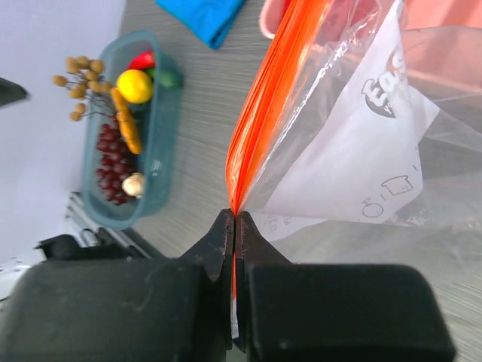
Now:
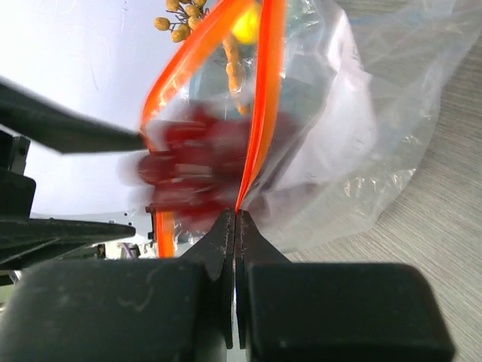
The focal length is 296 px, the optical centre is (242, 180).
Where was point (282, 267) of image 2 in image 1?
on the gripper
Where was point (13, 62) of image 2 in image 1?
out of view
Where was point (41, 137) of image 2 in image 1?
moved
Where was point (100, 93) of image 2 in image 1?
out of view
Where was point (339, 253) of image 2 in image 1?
hidden
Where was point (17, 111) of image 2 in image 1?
moved
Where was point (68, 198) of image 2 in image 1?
out of view
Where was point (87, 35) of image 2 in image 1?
out of view
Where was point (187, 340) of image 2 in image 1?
on the gripper
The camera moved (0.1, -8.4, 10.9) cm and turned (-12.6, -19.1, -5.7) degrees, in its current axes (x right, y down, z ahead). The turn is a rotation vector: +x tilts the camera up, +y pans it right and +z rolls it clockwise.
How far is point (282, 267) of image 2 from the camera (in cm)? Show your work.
In image 1: it moves with the camera, so can't triangulate
Depth by eye ≈ 3.5 cm
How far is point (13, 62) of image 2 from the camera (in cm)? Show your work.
In image 1: out of view, so can't triangulate
Depth by eye ≈ 57.9 cm
